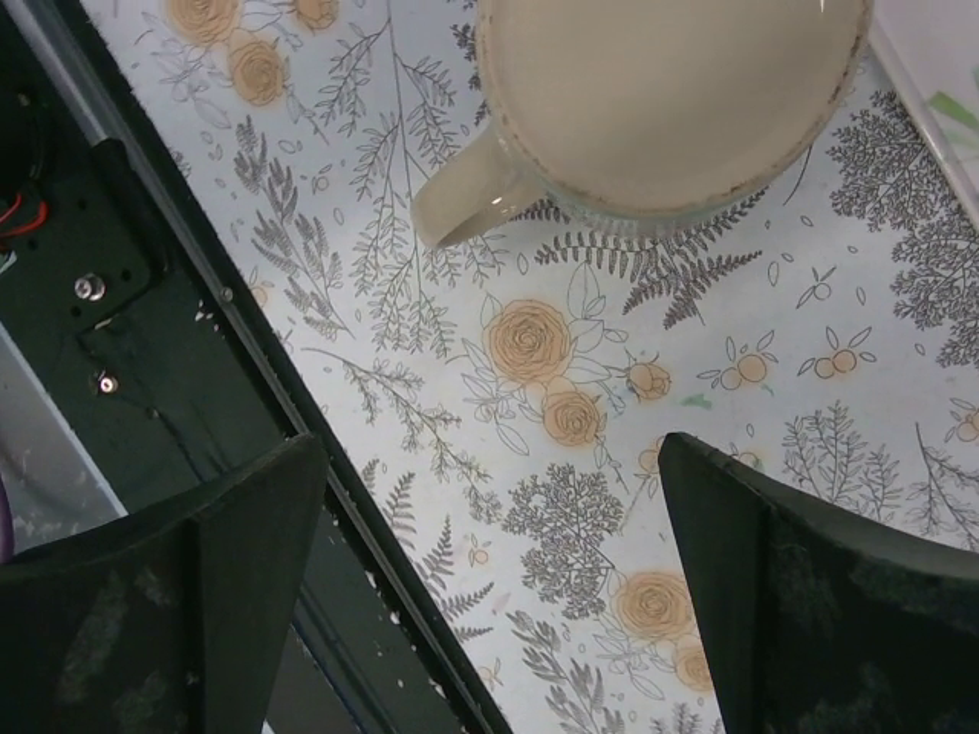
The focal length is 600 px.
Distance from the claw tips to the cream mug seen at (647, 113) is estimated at 83mm.
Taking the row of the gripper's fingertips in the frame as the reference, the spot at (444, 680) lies below it.
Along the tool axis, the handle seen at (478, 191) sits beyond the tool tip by 78mm.
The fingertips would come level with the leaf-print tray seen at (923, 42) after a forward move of 148mm.
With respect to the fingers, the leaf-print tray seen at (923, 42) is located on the right.
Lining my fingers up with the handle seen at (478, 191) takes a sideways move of 3mm left.
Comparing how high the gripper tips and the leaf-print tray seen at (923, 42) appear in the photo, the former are lower.
